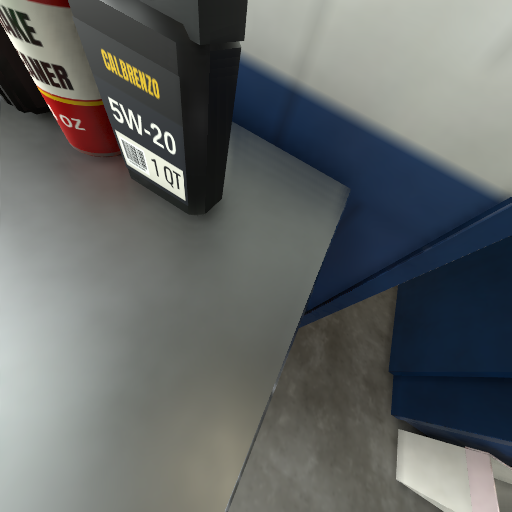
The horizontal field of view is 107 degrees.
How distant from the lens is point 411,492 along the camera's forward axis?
0.972 metres

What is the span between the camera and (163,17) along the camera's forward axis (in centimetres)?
9.5

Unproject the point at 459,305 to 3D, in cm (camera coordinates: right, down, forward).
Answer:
(117.6, 28.6, 109.4)

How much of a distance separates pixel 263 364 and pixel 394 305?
1.843 metres

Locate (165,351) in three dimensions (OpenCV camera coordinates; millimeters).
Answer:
(-69, 72, 144)

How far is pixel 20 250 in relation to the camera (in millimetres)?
154

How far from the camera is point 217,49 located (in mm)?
105

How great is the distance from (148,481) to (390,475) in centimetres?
154.2

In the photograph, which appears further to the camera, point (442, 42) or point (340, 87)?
point (340, 87)

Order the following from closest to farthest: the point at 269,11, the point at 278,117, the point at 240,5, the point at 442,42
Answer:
the point at 240,5
the point at 442,42
the point at 269,11
the point at 278,117

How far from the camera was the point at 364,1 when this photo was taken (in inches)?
8.51

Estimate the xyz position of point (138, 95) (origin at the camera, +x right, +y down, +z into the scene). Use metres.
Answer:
(-0.079, -0.108, 0.127)

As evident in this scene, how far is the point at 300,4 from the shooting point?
24.0 cm

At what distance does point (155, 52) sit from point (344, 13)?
0.898 feet

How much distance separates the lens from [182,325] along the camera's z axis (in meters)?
0.156

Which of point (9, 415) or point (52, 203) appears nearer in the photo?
point (9, 415)

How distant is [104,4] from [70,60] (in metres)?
0.098

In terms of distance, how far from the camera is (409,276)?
1.372 ft

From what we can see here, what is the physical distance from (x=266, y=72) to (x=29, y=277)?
1.303 ft

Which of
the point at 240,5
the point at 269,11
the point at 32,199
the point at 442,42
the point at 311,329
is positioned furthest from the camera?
the point at 311,329

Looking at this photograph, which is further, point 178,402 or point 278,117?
point 278,117

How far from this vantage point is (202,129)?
0.133 meters

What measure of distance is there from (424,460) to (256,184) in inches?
59.92
